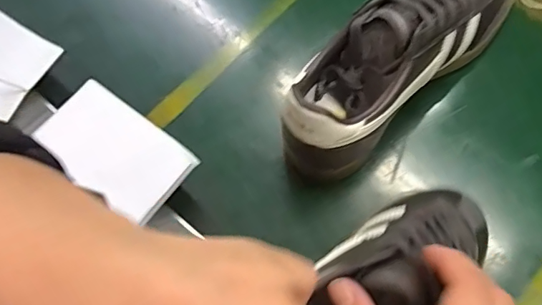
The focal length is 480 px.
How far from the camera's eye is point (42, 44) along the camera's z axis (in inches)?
17.24

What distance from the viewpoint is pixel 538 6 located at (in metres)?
0.440

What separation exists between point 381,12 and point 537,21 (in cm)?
20.0

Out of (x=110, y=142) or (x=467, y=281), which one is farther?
(x=110, y=142)

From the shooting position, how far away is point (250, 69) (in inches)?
17.96

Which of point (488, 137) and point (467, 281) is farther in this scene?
point (488, 137)

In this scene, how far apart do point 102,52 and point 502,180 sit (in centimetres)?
37.9

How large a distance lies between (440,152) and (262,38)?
19.7 cm

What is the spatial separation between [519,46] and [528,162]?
0.374ft

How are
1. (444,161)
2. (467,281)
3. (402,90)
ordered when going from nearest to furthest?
(467,281)
(402,90)
(444,161)

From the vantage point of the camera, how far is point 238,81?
1.486ft

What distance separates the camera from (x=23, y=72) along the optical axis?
427 mm

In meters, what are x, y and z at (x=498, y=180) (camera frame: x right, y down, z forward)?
(0.201, 0.023, 0.392)

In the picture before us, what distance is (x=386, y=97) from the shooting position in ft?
1.135

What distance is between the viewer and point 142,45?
480mm

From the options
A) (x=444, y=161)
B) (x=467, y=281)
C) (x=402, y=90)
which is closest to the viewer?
(x=467, y=281)

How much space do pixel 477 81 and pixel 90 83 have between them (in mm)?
326

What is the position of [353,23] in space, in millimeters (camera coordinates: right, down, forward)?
(63, -93, 357)

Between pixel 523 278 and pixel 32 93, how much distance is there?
1.407 feet

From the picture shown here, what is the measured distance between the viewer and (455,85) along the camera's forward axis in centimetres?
41.9

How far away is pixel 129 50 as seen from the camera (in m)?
0.480

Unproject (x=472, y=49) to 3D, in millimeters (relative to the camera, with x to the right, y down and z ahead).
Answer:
(178, -90, 407)

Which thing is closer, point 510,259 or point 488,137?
point 510,259
